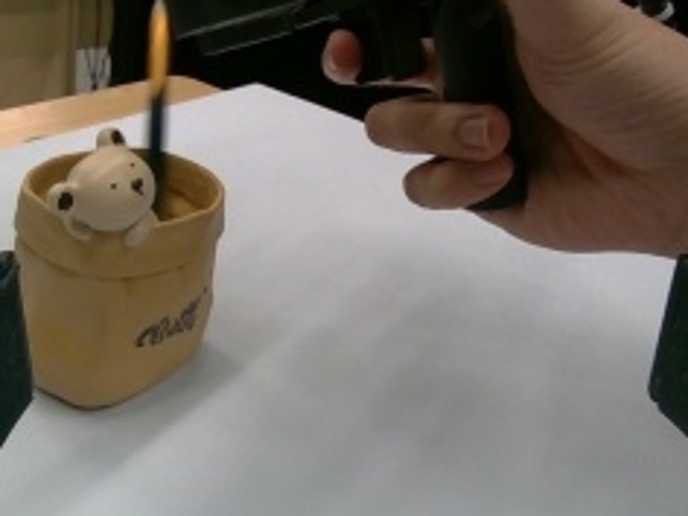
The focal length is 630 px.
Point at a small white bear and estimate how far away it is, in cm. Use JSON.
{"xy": [100, 196], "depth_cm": 19.2}
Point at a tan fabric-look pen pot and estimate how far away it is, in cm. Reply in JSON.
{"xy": [118, 298], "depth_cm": 21.9}
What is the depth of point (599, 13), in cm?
18.7
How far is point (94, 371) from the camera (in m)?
0.229
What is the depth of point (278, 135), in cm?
53.4
